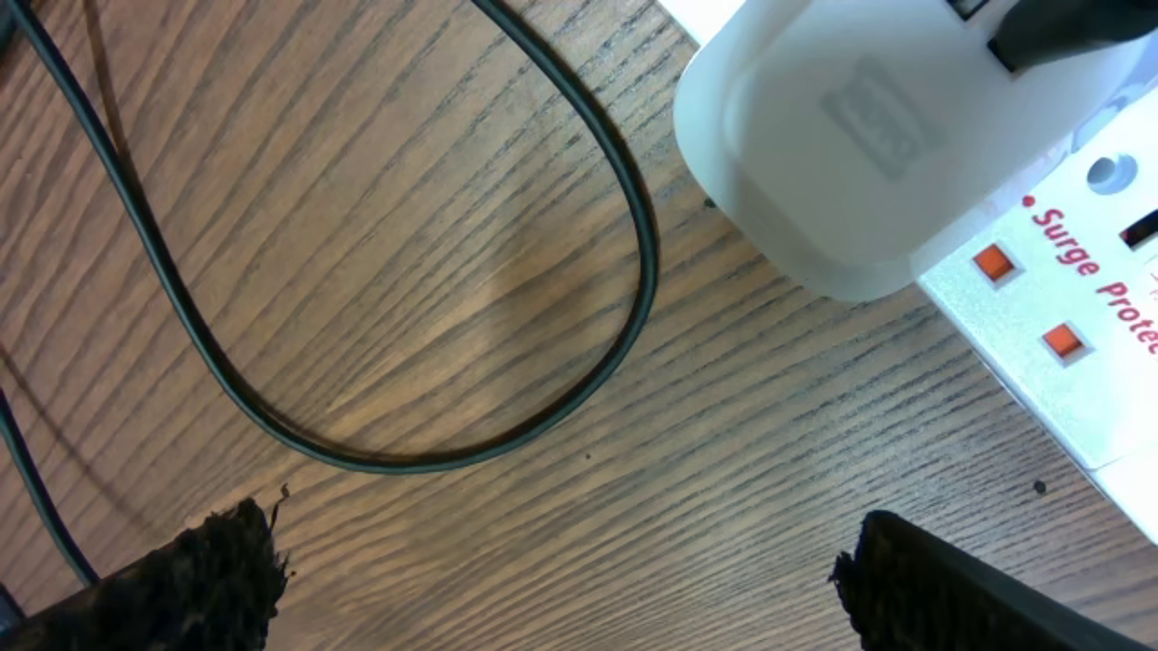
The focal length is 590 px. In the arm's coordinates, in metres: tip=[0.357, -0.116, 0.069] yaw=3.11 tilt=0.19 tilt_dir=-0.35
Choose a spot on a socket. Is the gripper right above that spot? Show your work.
Socket: pixel (1068, 344)
Spot straight below the gripper: (625, 350)
Offset right in the picture: about 0.091 m
Offset up in the picture: about 0.020 m
Picture right, in the arm's axes = (cos(yaw), sin(yaw)) = (cos(3.11), sin(3.11)) = (-1.000, 0.032)
Picture up, in the arm's axes = (-sin(yaw), cos(yaw)) = (-0.032, -1.000)
Move = offset right * picture right + offset up * picture up = 0.091 * (-1.000, 0.032) + 0.020 * (-0.032, -1.000) = (-0.092, -0.017) m
Goal = tip + move = (0.357, -0.116) + (-0.092, -0.017) = (0.265, -0.133) m
Distance to move = sqrt((-0.092)^2 + (-0.017)^2) = 0.094 m
Lined up (within 0.02 m)? 0.094 >= 0.02, so no
